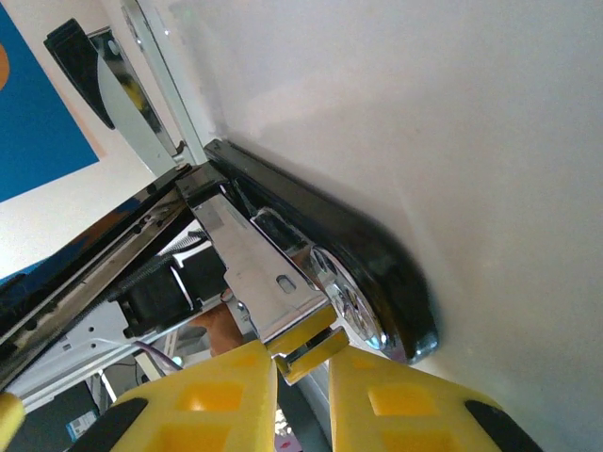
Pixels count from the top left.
more remote of pixel (56, 424) and pixel (228, 173)	Pixel (56, 424)
distance from camera to pixel (279, 262)	10.1 cm
deeper object, pixel (220, 398) vs pixel (57, 40)	Pixel (57, 40)
nearer item, pixel (146, 44) vs pixel (276, 266)	Pixel (276, 266)
pixel (228, 173) / pixel (57, 40) distance	16.1 cm
dist pixel (220, 398) to pixel (56, 424)	94.8 cm
